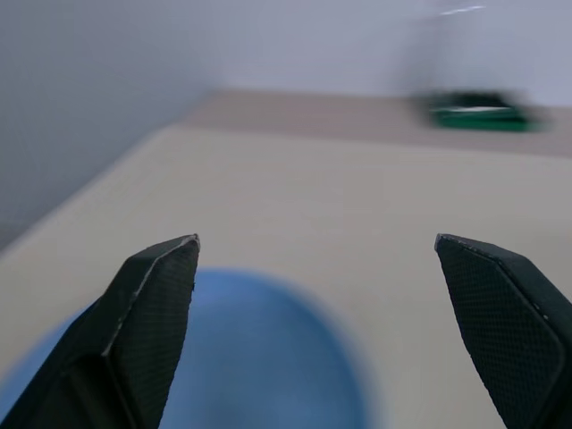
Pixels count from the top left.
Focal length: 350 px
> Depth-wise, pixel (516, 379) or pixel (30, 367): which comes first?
Pixel (516, 379).
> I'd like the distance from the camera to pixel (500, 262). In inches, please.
Approximately 2.9 inches.
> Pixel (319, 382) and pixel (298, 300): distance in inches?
Approximately 2.1 inches.
